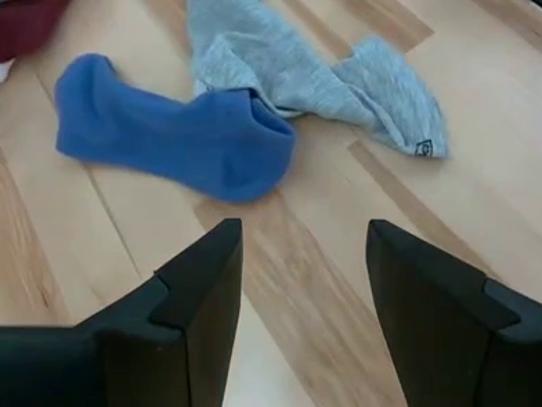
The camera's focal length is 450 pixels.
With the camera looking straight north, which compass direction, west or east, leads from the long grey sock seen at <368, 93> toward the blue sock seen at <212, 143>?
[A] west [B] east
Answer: A
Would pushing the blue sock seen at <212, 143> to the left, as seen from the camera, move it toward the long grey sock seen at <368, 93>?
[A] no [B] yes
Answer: A
